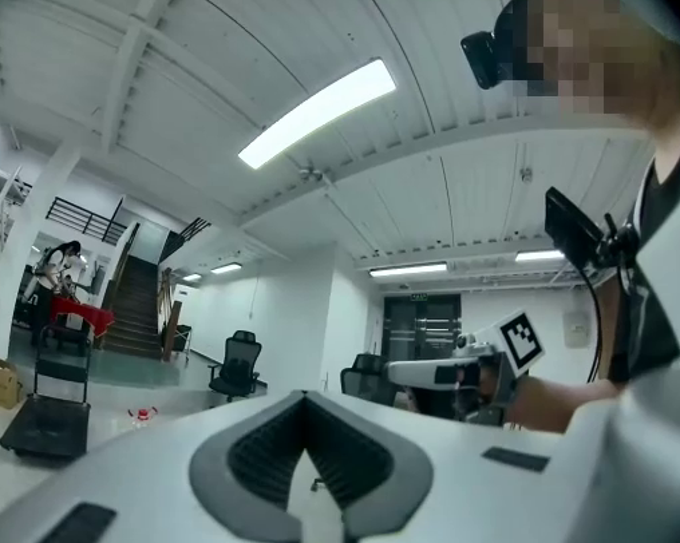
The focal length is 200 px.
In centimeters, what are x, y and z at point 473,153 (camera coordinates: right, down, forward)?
(120.2, -106.4, 157.2)

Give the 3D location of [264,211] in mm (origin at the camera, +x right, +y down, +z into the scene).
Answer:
(-931, -771, 2397)

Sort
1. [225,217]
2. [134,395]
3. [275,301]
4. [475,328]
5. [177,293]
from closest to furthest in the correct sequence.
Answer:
[134,395] → [225,217] → [275,301] → [475,328] → [177,293]

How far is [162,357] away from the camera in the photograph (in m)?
2.773

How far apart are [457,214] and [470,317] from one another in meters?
2.823

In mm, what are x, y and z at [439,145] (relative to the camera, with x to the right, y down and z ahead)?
(789, -984, 1416)

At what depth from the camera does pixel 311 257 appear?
3455mm

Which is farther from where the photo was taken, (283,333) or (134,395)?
(283,333)

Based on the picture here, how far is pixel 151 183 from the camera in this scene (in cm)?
171.2

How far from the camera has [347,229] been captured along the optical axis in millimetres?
2953

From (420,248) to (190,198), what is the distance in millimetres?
3429

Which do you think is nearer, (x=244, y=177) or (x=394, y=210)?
(x=244, y=177)

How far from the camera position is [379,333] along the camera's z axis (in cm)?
481.7

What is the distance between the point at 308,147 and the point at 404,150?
2.742 ft

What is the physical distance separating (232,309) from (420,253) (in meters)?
4.053

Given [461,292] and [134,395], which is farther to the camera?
[461,292]

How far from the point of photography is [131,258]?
473.0 centimetres

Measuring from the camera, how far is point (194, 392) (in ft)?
6.121

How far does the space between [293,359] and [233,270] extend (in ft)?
9.954

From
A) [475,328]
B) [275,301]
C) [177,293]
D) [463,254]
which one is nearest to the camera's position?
[463,254]

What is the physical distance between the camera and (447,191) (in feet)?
6.793

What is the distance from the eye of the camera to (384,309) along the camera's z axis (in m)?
5.185

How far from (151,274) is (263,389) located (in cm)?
557.8
